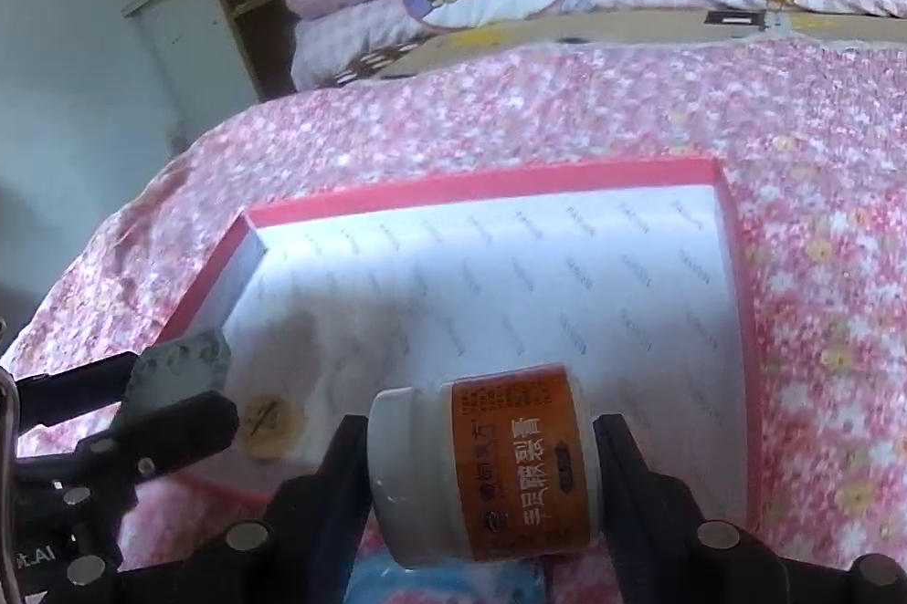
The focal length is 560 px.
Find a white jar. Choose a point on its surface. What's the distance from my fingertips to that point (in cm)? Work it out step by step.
Where the fingertips would meet: at (491, 439), depth ≈ 12.9 cm
White jar: at (483, 468), depth ≈ 10.0 cm
Ahead = object depth - fingertip depth = 10.0 - 12.9 = -2.9 cm
Right of the fingertips ≈ -0.2 cm
Down from the fingertips ≈ -0.3 cm
Straight-line distance = sqrt(ahead^2 + right^2 + down^2) = sqrt((-2.9)^2 + (-0.2)^2 + (-0.3)^2) = 2.9 cm
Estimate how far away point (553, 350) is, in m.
0.232
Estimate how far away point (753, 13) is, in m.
0.591
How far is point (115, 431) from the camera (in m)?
0.127
